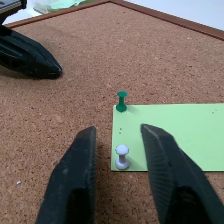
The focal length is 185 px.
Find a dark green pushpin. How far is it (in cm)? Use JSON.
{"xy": [121, 100], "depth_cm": 12.4}
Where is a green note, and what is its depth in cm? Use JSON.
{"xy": [179, 135], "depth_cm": 11.1}
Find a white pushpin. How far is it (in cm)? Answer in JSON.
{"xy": [122, 156], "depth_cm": 9.2}
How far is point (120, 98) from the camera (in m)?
0.124
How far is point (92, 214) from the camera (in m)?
0.065
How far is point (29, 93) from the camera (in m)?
0.150
